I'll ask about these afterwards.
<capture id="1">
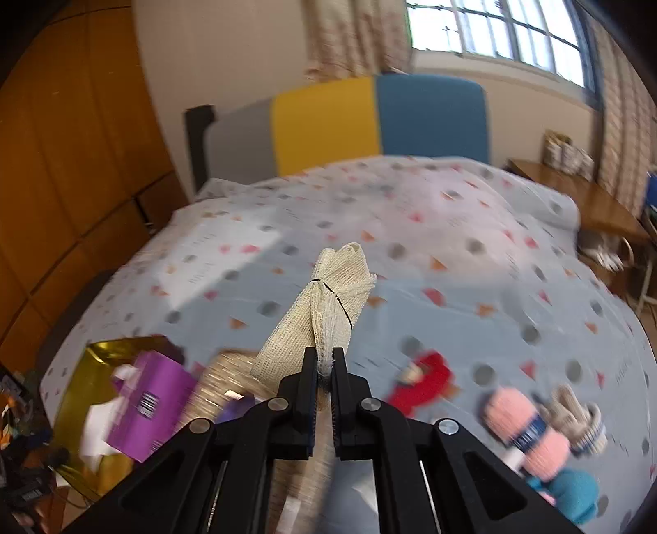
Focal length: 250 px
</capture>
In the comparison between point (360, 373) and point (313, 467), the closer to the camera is point (313, 467).
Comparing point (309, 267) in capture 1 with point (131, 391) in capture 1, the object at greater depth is point (309, 267) in capture 1.
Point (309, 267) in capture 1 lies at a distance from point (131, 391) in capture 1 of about 14.4 in.
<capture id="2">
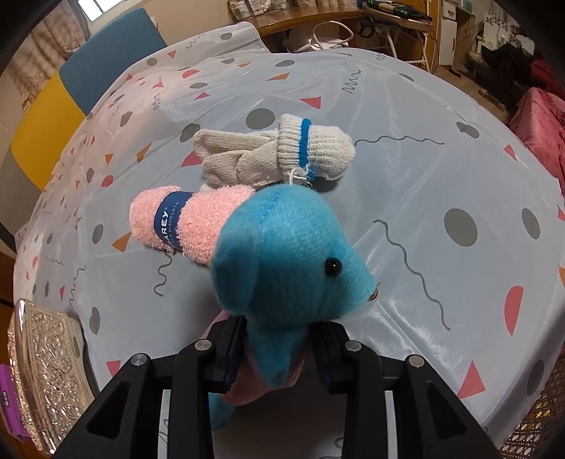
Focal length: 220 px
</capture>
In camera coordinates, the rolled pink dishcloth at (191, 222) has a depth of 5.1 in.
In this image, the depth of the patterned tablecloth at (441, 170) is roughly 5.3 in.
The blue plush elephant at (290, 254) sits 2.8 in from the camera.
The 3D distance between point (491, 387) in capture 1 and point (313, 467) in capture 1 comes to 8.8 in.
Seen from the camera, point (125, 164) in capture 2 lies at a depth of 9.8 in.
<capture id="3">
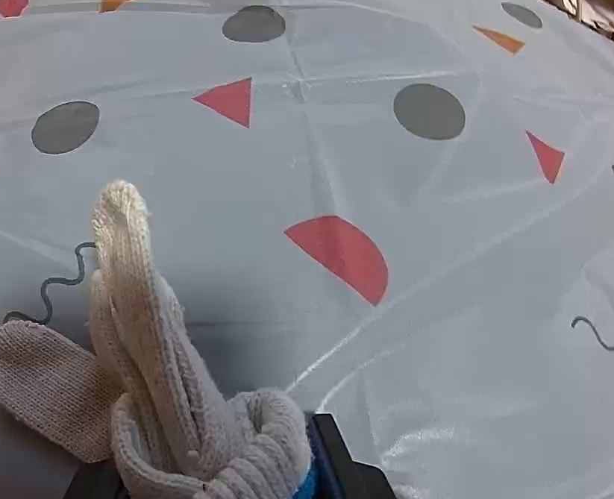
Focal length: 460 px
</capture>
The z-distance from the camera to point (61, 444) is 4.0 in.
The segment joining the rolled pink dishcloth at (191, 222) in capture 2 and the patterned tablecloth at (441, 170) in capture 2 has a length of 7.9 in.
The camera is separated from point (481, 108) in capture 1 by 21.4 in.
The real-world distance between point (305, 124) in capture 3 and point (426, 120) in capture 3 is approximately 2.1 in.
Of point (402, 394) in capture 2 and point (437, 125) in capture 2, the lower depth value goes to point (402, 394) in capture 2.
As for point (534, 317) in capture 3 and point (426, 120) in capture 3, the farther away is point (426, 120) in capture 3.
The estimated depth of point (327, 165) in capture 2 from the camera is 5.0 in.
